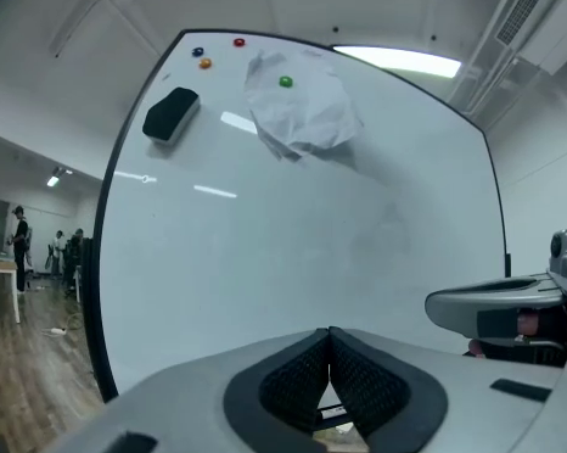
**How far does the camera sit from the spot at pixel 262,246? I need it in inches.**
12.0 in

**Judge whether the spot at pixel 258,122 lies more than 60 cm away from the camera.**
no

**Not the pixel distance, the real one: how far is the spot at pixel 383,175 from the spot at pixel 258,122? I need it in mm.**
284 mm

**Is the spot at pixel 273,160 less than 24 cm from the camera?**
no

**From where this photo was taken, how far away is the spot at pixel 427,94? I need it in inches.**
18.0 in

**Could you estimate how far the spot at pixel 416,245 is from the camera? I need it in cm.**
34.3 cm

